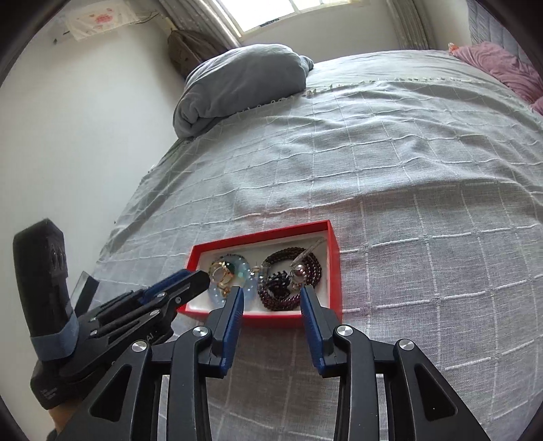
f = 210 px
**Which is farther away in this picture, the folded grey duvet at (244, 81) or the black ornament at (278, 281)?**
the folded grey duvet

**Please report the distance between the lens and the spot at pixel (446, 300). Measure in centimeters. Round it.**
14 centimeters

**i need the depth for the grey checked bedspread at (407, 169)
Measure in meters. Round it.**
0.24 meters

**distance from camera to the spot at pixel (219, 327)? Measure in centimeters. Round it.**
8 centimeters

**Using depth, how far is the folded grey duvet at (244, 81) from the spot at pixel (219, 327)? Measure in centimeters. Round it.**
77 centimeters

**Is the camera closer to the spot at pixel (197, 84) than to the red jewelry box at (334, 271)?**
no

